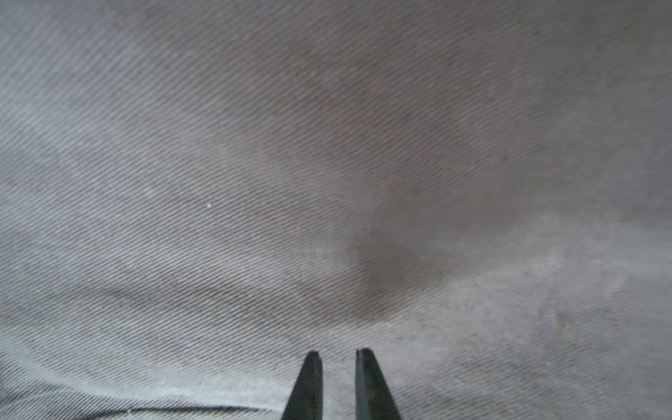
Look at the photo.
Is pixel <29, 104> less than 6 centimeters out from the lens?
Answer:
No
Could you tell me how far apart pixel <284, 54> and the trousers at <345, 125> really are?
Answer:
2.3 centimeters
Give an estimate of the distance between pixel <220, 180> and pixel <29, 104>.
Answer:
5.2 centimeters
Estimate the distance that separates pixel <502, 20> and pixel <264, 344>.
Answer:
12.0 centimeters
